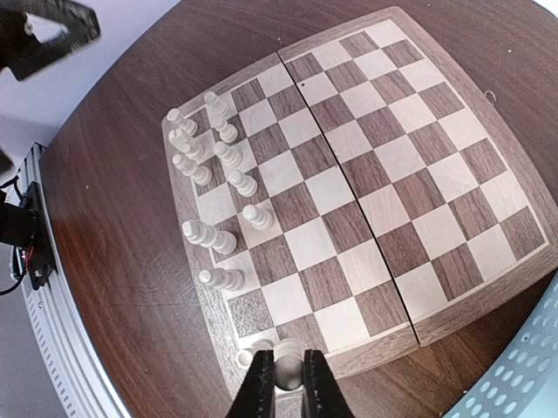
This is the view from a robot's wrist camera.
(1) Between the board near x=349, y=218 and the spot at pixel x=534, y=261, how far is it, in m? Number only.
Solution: 0.143
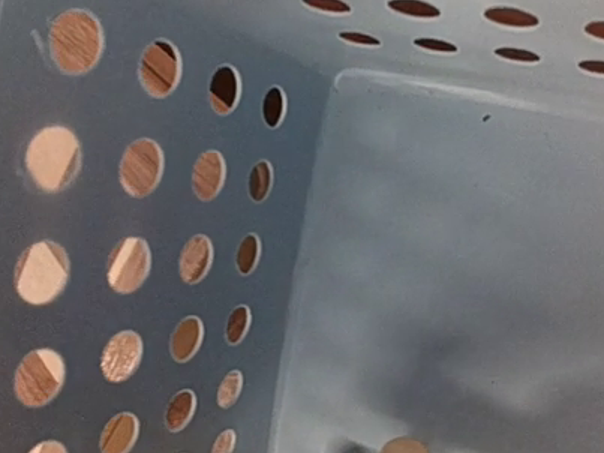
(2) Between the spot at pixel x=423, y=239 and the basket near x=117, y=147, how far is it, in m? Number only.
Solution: 0.065
